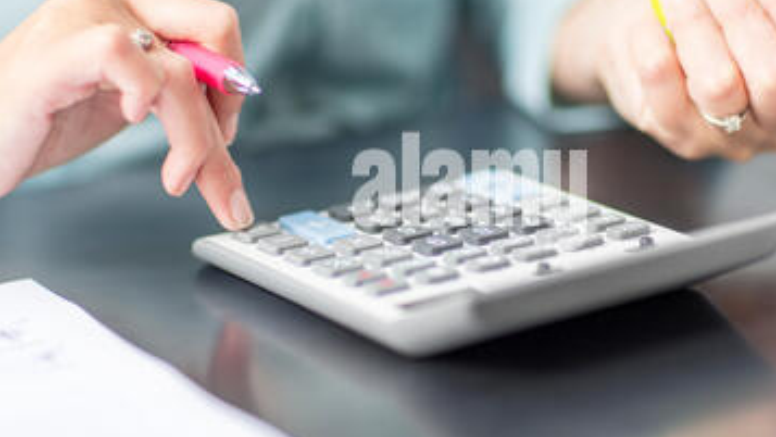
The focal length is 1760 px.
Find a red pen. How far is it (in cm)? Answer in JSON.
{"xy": [216, 68], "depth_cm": 63.2}
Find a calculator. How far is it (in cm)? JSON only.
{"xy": [477, 257], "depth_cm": 57.7}
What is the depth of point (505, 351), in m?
0.543
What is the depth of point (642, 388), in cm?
52.2
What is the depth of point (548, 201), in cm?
63.5
